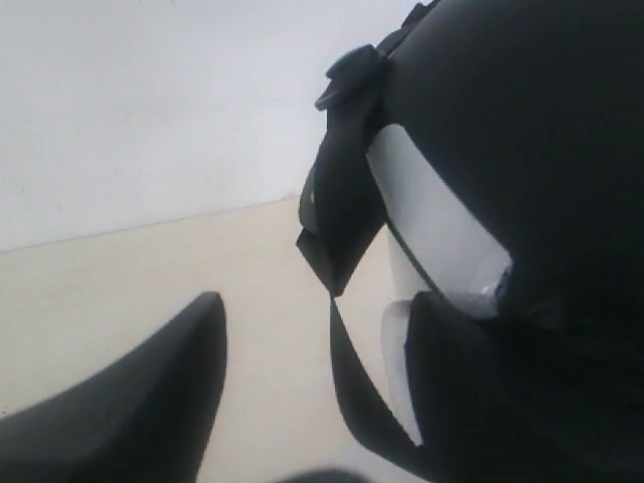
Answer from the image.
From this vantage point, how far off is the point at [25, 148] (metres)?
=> 0.485 m
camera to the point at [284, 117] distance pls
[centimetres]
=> 58.4 cm
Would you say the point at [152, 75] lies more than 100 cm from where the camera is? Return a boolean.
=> false
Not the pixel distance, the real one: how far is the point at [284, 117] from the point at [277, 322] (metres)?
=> 0.238 m
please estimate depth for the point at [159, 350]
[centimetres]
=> 8.6 cm
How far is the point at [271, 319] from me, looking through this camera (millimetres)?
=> 519 mm
